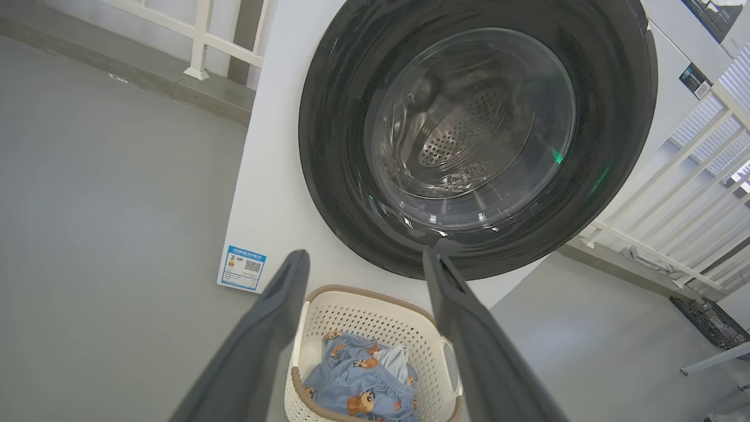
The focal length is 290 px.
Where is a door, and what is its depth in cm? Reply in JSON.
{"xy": [339, 146], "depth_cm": 37.0}
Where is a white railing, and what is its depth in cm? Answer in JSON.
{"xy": [656, 198], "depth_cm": 142.0}
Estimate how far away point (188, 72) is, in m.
1.043
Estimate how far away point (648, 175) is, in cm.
133.7
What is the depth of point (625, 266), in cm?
158.6
